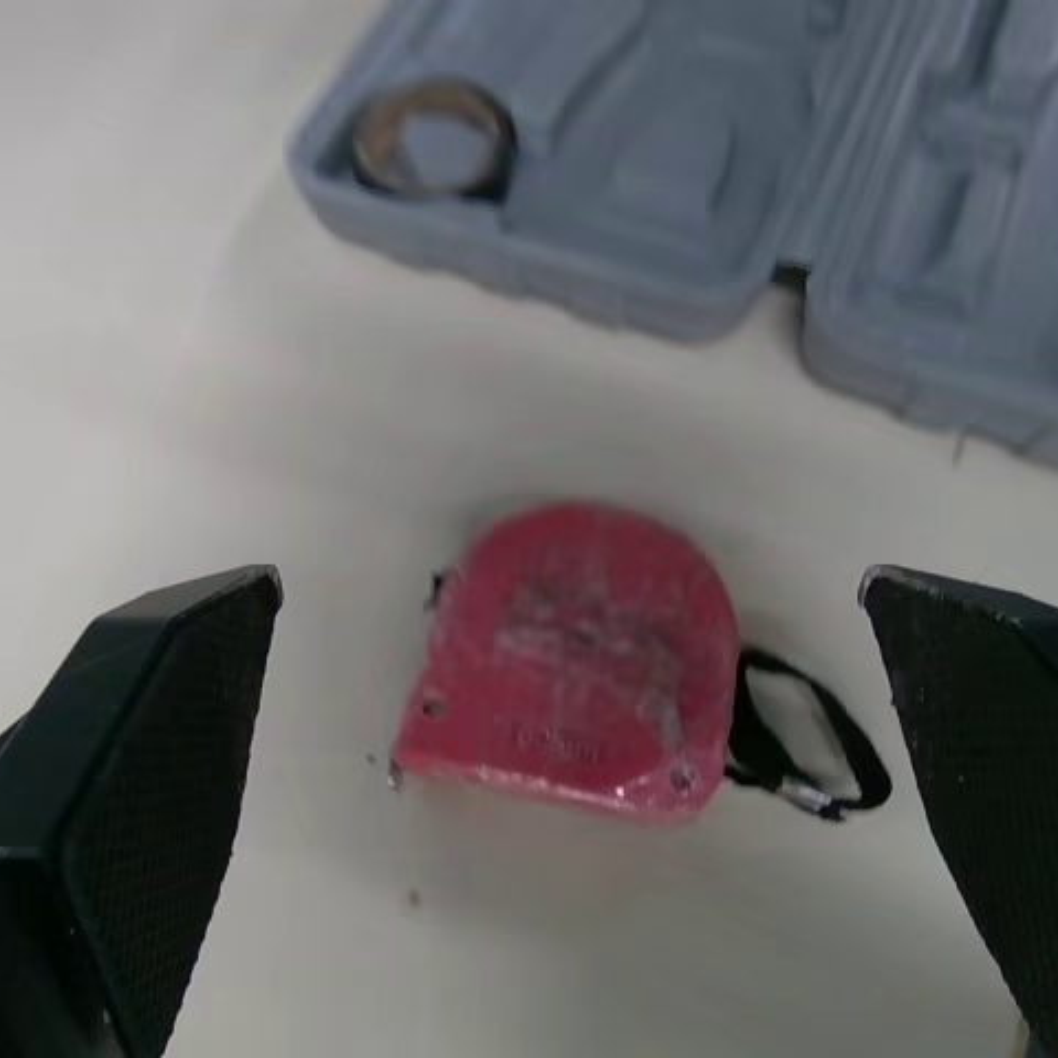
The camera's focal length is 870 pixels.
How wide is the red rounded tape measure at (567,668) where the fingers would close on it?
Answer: Width-wise, the red rounded tape measure at (567,668) comes in at 5.5 cm.
